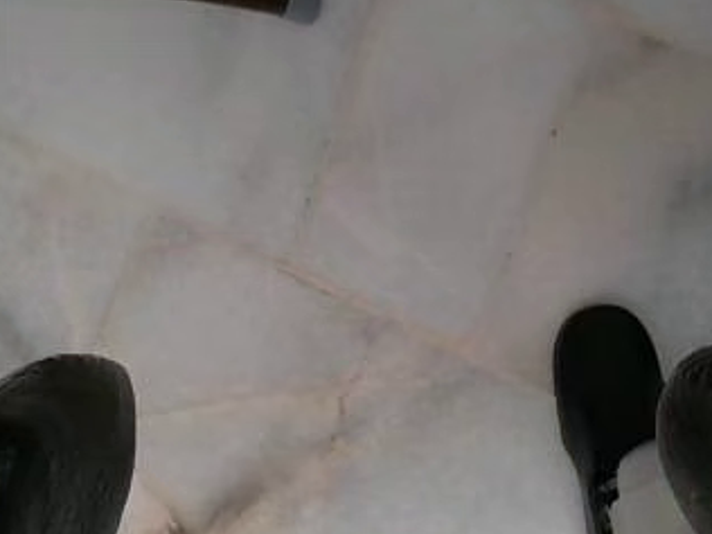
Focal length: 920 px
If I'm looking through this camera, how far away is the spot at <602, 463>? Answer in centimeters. 59.3 cm
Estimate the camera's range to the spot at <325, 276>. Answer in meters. 0.683 m
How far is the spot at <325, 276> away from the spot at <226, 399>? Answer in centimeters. 12.1 cm
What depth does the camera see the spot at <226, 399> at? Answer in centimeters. 68.7 cm
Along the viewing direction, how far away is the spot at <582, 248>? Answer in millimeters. 659 mm
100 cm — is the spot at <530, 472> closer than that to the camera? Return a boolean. True
